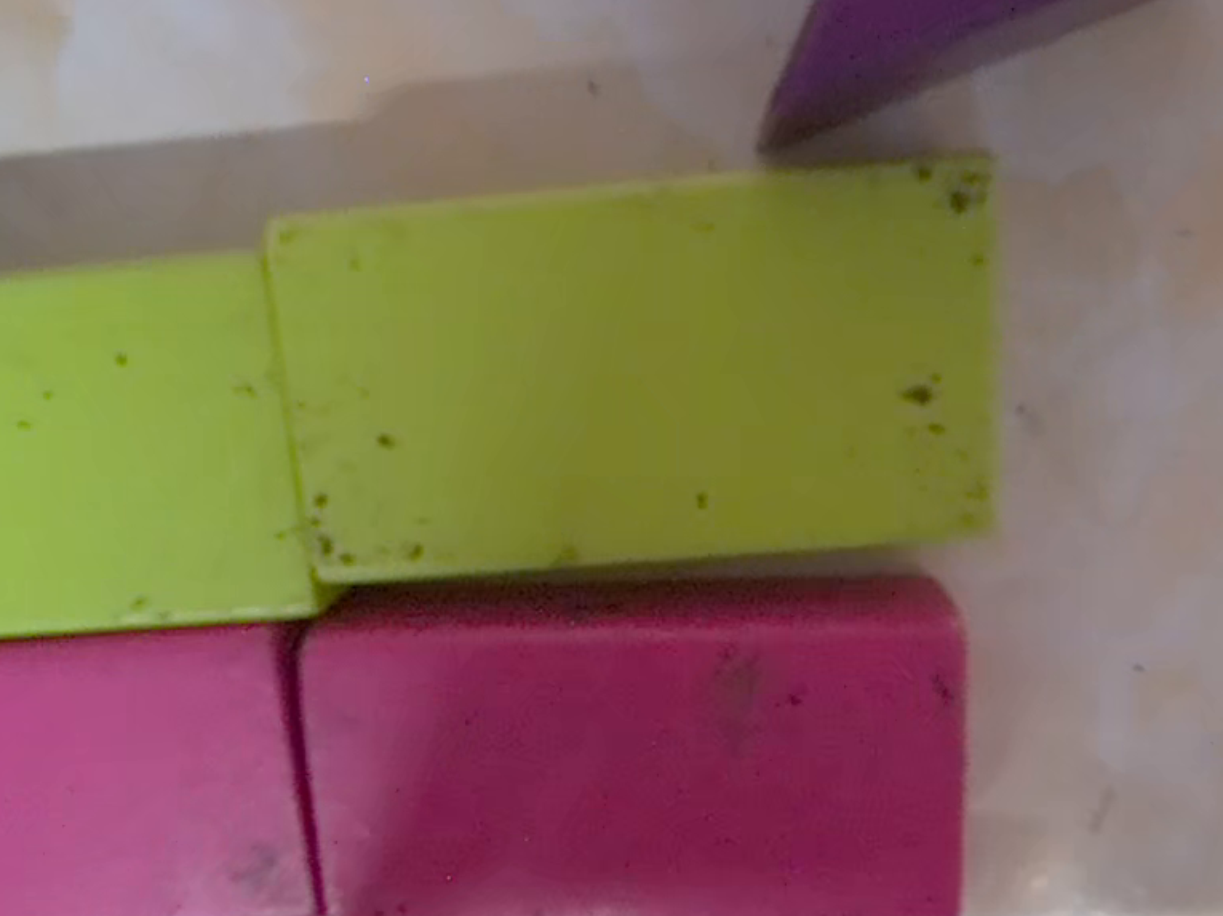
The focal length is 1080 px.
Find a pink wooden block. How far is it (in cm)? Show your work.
Location: (686, 755)
Edge pixels: (309, 769), (964, 754)
Size in pixels = √((964 − 309)² + (769 − 754)²) = 655 px
True size ≈ 6.0 cm
Depth = focal length × true size ÷ size in pixels = 1080 × 6.0 ÷ 655 = 9.9 cm
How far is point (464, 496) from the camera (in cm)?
9.3
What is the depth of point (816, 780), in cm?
9.7
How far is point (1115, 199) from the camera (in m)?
0.099
